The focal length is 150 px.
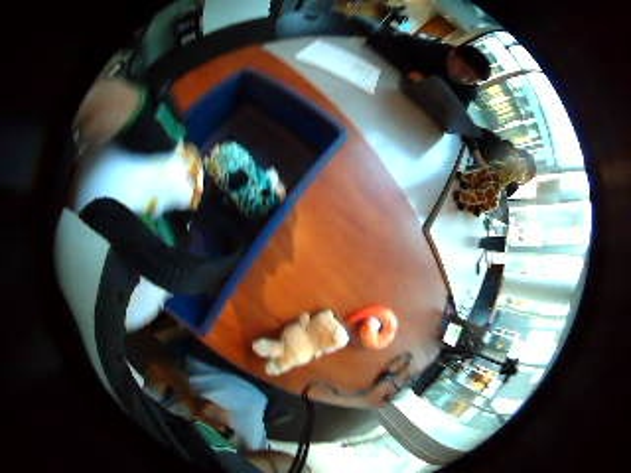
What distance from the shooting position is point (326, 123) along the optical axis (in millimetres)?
205

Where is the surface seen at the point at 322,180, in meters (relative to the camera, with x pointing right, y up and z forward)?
(0.004, 0.097, 0.295)

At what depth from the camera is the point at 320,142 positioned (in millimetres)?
253

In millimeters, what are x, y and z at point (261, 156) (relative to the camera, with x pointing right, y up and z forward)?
(-112, 135, 255)

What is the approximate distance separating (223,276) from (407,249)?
43.7 cm

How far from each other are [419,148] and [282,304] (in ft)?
2.032

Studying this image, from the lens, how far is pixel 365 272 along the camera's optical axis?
0.329m

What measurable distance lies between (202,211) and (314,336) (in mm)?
303

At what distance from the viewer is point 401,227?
1.188 feet

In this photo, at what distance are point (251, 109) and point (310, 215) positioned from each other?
10.48 inches

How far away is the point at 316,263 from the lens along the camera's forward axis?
0.293 meters

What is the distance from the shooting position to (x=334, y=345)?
0.217 meters

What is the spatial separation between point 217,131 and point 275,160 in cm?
14.1

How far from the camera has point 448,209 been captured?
421mm

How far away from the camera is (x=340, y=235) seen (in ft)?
1.009

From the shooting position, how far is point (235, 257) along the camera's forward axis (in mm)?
237

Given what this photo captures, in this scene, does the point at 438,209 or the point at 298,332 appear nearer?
the point at 298,332

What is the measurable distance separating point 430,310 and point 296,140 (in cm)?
69.3

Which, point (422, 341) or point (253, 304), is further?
point (422, 341)

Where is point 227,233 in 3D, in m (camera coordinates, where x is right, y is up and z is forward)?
(-0.163, -0.010, 0.237)

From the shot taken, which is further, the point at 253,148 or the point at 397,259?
the point at 397,259
